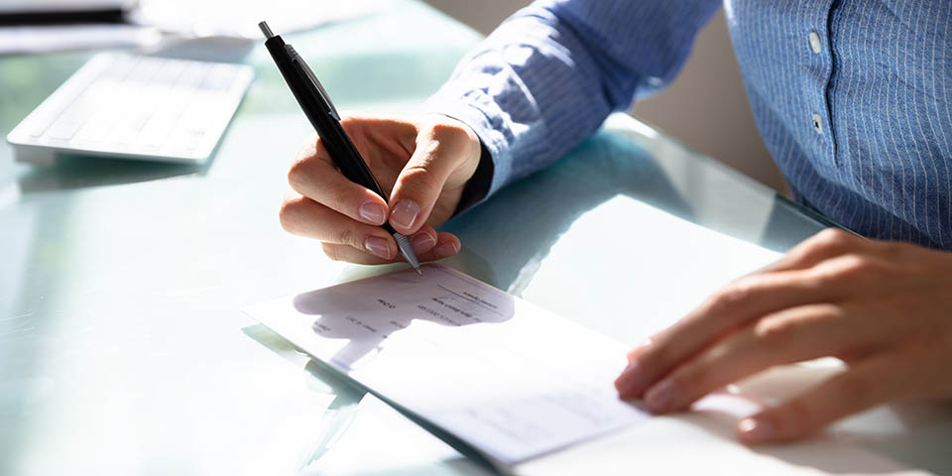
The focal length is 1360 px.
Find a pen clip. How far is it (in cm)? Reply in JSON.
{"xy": [314, 82], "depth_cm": 56.6}
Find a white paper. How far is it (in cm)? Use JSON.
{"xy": [464, 360], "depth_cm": 47.8}
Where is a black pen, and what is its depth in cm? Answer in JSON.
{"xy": [329, 127], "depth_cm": 56.2}
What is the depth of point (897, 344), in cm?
44.3
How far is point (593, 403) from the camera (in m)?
0.451
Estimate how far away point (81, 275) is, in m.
0.554
